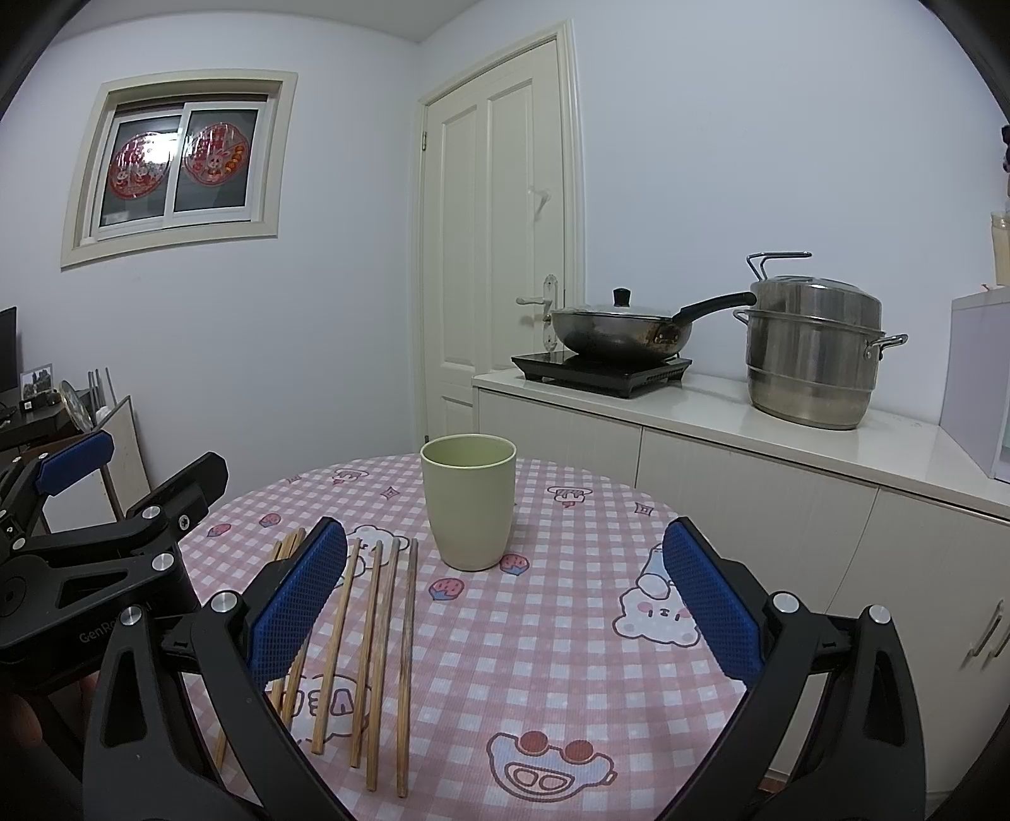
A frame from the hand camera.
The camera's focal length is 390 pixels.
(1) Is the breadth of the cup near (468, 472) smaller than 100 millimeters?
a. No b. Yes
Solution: b
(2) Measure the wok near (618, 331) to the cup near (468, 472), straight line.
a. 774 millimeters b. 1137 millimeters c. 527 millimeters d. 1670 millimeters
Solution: c
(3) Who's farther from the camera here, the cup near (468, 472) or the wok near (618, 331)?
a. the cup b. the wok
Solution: b
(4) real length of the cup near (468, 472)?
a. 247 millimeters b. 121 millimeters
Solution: b
